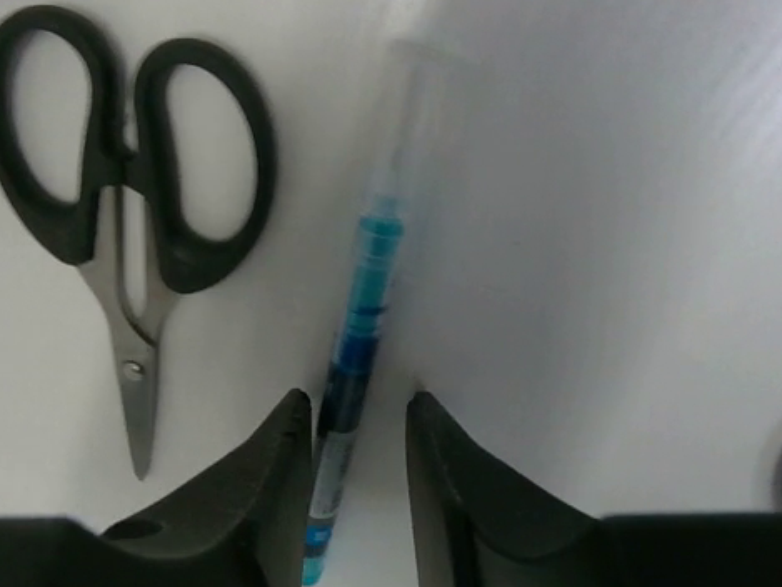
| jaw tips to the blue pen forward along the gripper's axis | 2.1 centimetres |
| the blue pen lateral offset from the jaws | right by 0.9 centimetres |
